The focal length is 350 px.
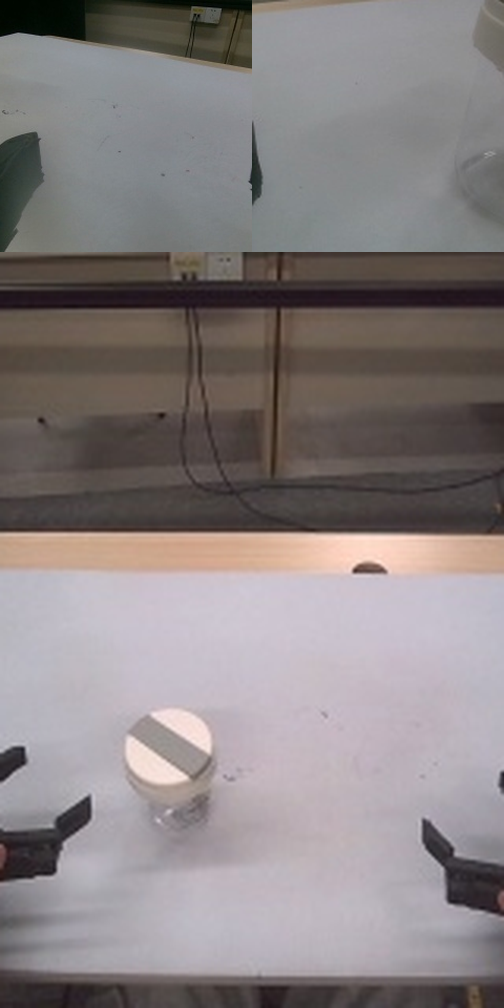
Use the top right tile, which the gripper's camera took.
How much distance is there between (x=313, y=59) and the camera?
0.318 meters

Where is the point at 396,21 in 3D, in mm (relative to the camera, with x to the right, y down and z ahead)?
(23, -129, 422)

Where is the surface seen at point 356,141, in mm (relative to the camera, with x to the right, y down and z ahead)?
(-14, 10, 231)

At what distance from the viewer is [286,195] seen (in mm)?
188

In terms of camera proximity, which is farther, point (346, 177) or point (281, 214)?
point (346, 177)

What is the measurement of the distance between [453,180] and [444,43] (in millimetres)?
213

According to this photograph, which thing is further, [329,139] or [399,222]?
[329,139]

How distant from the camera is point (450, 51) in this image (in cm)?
36.5

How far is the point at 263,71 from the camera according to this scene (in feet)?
0.963

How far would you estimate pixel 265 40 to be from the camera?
34.0cm

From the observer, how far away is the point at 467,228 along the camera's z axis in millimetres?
182

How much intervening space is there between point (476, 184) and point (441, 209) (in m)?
0.024

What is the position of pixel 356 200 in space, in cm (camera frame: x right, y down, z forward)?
(-1.2, 4.0, 19.1)

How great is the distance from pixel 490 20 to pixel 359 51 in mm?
214

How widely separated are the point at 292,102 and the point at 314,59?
2.88 inches

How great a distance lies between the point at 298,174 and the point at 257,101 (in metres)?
0.084

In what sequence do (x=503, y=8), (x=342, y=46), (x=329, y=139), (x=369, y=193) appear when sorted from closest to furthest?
(x=503, y=8) < (x=369, y=193) < (x=329, y=139) < (x=342, y=46)

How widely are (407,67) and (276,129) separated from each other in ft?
0.476

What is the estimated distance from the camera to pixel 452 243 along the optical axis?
17.4 centimetres

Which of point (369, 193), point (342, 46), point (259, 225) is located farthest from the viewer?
point (342, 46)

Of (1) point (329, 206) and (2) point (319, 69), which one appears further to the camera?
(2) point (319, 69)

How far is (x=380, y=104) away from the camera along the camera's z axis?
26.9 cm

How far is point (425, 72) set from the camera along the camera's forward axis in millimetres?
321
